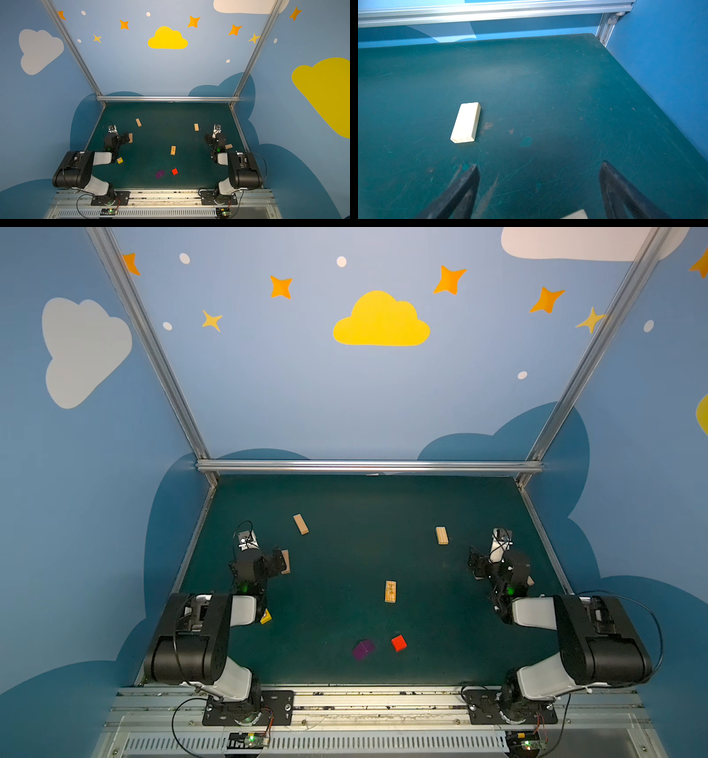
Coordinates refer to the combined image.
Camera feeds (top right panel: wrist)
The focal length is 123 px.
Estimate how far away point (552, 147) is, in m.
0.175
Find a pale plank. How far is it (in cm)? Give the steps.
Position in the image: (466, 123)
Edges: (461, 142), (469, 103)
Span in the image = sqrt((469 - 461)^2 + (142 - 103)^2) = 40 px
True span ≈ 6.0 cm
Distance from the camera = focal length * true span / span in the image = 123 * 6.0 / 40 = 18.4 cm
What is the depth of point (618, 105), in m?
0.220
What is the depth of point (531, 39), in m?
0.375
